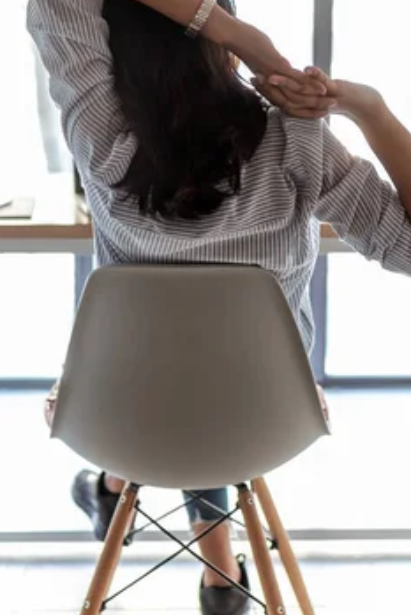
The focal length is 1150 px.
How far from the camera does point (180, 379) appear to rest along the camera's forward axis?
1589 mm

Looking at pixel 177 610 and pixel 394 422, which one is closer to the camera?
pixel 177 610

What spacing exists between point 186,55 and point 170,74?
35mm

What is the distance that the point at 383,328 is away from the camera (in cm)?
428

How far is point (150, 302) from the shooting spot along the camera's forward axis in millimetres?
1538

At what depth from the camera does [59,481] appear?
9.89ft

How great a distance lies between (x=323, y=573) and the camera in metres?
2.45

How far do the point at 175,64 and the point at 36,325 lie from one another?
108 inches

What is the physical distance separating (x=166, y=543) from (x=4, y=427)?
110 cm

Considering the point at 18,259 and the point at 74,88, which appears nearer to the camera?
the point at 74,88

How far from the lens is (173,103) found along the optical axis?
1.55 meters

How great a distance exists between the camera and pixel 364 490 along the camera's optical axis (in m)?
2.96

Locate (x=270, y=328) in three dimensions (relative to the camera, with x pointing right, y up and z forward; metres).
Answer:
(0.09, -0.03, 1.57)

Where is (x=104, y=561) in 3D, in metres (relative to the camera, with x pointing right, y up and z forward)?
(-0.16, -0.40, 1.79)

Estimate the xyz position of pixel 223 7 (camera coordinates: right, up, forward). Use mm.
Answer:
(25, 423, 1621)

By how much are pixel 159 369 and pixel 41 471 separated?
160 cm

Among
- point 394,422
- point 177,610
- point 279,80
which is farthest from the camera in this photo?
point 394,422

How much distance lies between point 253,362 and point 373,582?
39.3 inches

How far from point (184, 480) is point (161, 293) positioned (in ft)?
1.05

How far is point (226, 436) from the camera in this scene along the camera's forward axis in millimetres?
1644

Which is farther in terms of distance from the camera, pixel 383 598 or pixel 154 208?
pixel 383 598

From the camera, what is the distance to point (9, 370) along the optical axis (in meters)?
4.14

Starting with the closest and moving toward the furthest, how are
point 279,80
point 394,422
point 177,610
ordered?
point 279,80, point 177,610, point 394,422
